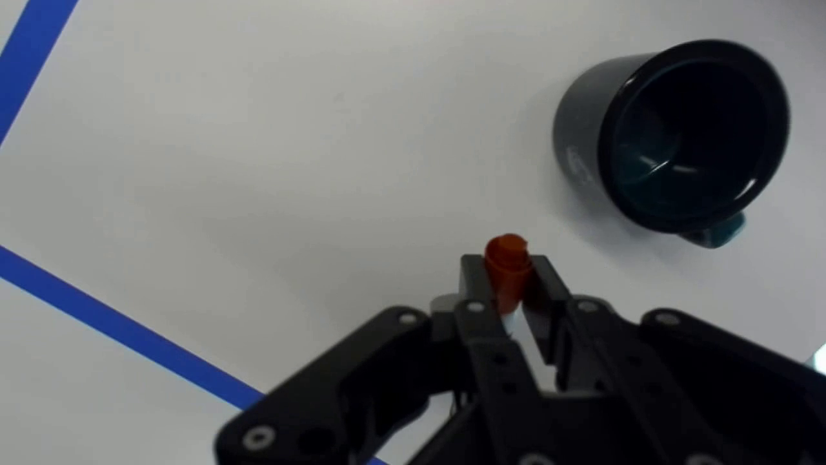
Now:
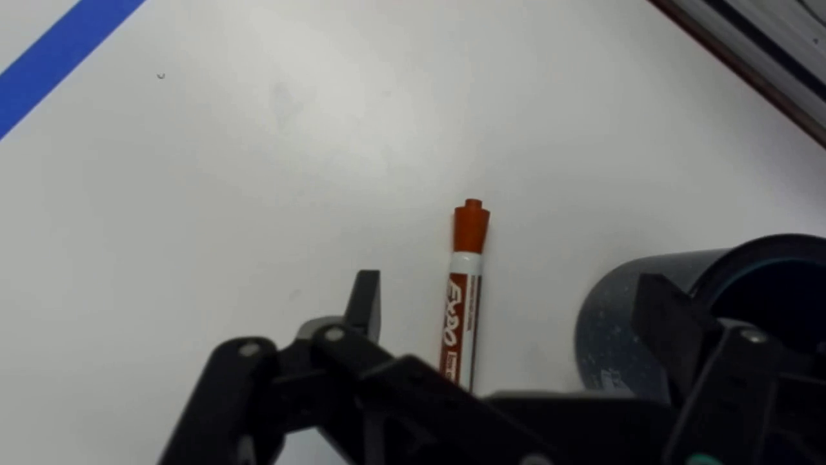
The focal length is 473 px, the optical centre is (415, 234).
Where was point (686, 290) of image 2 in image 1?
[618, 89]
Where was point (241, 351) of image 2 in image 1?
on the gripper
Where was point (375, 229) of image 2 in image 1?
[395, 43]
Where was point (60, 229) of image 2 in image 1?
[154, 51]
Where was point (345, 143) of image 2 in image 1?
out of view
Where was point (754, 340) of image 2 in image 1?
on the gripper
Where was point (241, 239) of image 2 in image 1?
[290, 55]
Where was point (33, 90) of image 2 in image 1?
out of view
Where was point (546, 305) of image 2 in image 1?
[531, 102]
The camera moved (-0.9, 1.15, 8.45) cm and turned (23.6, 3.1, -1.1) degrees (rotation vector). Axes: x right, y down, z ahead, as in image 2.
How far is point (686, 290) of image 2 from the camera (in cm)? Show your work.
In image 1: (618, 89)
Lens distortion: small
Corrected for the turn = (618, 89) rotated by (-23.6, -3.1, 1.1) degrees = (582, 293)
Shift in x = 582 - 686 = -104 px
Pixels from centre = 582 - 415 = 167 px
Depth = (focal length · move right - pixels from centre · move ahead) / shift = (473 · (-0.9) - 167 · 8.45) / (-104) = (-425.7 - 1411.15) / (-104) = -1836.85 / (-104) = 17.7 cm
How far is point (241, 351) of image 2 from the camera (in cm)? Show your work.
In image 1: it moves with the camera, so can't triangulate
Estimated depth ≈ 10.5 cm
